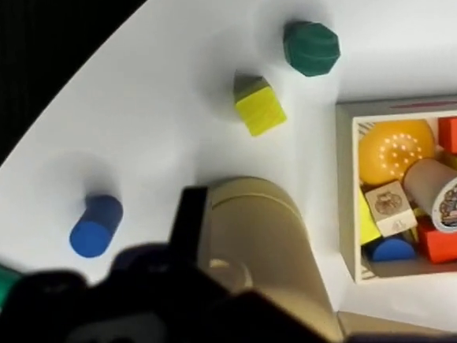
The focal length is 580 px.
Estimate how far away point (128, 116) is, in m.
0.469
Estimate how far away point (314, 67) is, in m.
0.426
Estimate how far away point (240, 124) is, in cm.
47.7
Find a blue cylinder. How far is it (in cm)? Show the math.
Location: (96, 225)
Endpoints: (80, 218), (114, 233)
Size in the image = sqrt((114 - 80)^2 + (233 - 218)^2) = 37 px
Actual size ≈ 2.8 cm
Depth = focal length * actual size / size in the image = 580 * 2.8 / 37 = 43.9 cm
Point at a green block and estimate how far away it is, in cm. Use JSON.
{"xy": [312, 49], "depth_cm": 42.1}
